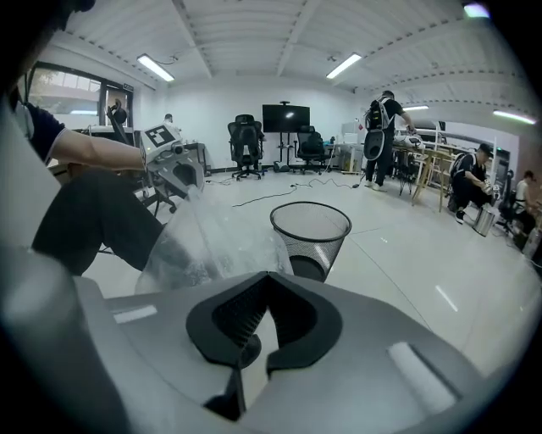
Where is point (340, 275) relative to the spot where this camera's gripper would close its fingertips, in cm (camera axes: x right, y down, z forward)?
(29.3, 20.6, 34.9)

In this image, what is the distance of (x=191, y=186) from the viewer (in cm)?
23.3

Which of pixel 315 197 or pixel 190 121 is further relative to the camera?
pixel 190 121

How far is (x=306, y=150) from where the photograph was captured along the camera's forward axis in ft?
9.498

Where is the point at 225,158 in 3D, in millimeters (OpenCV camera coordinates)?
(-1270, -1557, 3374)

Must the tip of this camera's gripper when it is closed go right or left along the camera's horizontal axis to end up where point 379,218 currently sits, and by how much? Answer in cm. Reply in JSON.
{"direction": "right", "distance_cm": 90.8}

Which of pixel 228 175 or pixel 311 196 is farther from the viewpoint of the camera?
pixel 228 175

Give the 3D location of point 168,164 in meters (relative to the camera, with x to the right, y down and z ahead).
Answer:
(-0.220, -0.105, 0.222)

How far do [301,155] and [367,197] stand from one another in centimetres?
173.0

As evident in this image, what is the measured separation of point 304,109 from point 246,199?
3.144 meters

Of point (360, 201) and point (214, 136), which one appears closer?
point (360, 201)

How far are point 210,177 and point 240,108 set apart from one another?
6.856 feet

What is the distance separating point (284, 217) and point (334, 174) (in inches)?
123.03

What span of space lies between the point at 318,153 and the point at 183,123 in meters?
3.761

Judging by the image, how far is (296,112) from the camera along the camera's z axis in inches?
108.75

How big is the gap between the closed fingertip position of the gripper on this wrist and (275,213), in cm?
29.9

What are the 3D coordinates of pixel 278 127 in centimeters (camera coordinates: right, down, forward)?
(20.2, -216.6, 289.9)

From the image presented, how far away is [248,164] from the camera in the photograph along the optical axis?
2.134 m

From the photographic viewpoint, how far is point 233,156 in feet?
6.974

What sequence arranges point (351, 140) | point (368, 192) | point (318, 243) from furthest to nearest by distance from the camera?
point (351, 140), point (368, 192), point (318, 243)

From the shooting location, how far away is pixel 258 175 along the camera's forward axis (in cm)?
226.5

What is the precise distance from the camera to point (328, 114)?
314.3 cm

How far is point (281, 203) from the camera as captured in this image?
120.4cm

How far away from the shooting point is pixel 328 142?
3367 millimetres

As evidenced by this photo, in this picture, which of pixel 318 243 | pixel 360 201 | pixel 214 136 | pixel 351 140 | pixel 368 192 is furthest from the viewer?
pixel 214 136

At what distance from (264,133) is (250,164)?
1.680m

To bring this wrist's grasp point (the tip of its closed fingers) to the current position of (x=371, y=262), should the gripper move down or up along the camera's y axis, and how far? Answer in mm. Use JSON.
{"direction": "down", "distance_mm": 182}
